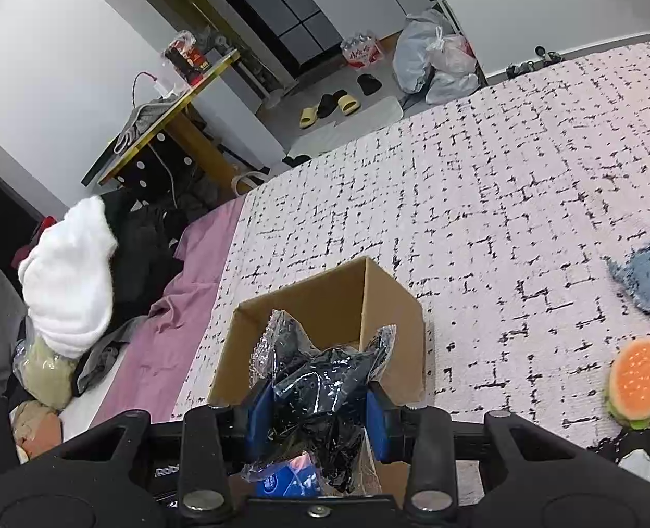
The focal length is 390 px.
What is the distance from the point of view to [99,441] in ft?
0.235

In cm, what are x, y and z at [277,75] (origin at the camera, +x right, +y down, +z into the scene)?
(-41.3, -168.2, 316.1)

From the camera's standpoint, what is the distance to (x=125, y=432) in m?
0.075

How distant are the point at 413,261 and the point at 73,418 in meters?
0.842

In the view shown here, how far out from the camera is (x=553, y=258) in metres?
0.307

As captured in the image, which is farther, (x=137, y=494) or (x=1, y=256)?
(x=1, y=256)

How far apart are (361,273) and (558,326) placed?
0.165 meters

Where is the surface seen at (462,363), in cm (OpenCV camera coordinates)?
(11.0, 7.7, 28.9)

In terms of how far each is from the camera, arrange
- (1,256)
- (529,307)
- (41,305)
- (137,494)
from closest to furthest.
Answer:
(137,494)
(529,307)
(41,305)
(1,256)

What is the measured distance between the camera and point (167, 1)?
8.407 ft

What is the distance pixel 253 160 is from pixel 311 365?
6.253 ft

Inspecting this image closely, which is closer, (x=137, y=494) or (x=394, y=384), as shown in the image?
(x=137, y=494)

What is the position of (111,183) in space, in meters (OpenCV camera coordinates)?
(-0.968, -0.384, 1.558)

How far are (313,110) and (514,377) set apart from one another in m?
2.233

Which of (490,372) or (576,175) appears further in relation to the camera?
(576,175)

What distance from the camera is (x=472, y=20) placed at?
46.65 inches

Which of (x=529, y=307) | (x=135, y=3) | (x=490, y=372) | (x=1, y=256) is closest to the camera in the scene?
(x=490, y=372)

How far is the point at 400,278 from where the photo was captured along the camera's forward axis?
39.9cm

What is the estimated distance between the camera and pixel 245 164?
6.131 ft

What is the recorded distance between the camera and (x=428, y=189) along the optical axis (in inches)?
18.82

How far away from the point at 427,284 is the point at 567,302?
0.460ft

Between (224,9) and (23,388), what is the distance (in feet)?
10.518

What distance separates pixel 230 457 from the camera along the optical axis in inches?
3.44
